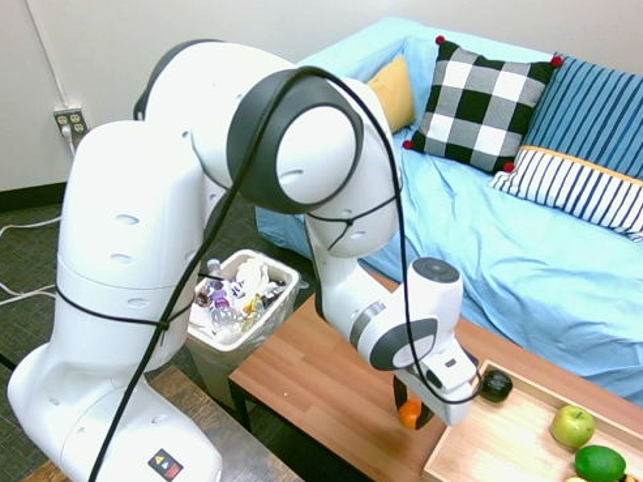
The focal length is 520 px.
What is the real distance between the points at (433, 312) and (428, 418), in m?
0.272
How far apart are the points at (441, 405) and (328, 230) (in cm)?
41.2
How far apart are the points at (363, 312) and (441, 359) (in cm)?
16.1
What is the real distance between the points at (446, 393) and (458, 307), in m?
0.135
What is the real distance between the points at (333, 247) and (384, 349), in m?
0.190
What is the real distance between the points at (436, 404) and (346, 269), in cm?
27.8
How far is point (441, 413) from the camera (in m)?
0.817
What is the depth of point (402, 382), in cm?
90.6
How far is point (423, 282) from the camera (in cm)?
70.2
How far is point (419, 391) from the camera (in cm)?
85.2
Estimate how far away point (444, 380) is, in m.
0.761
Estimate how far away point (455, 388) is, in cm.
77.9
